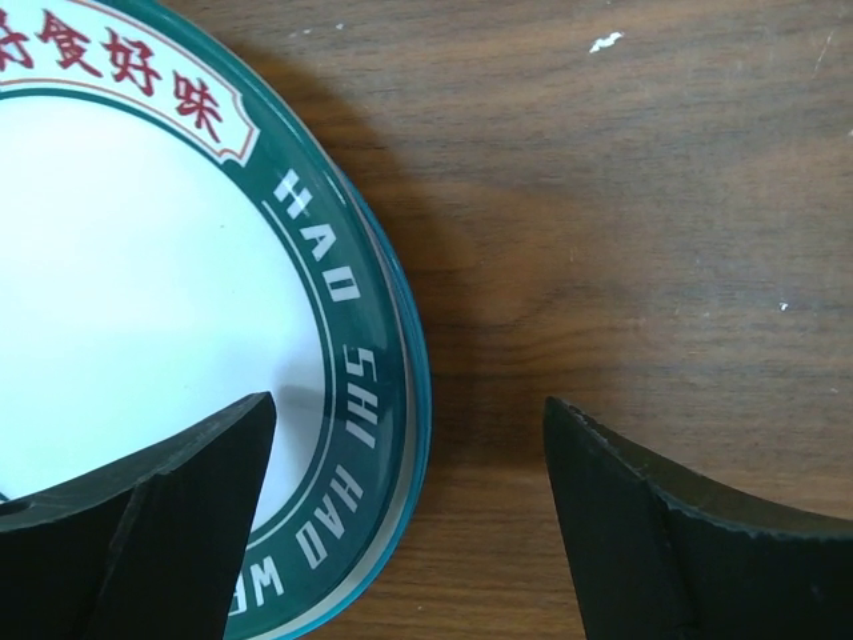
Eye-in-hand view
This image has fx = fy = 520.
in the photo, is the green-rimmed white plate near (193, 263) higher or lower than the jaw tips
higher
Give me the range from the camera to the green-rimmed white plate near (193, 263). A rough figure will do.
6 inches
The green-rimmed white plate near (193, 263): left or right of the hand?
left
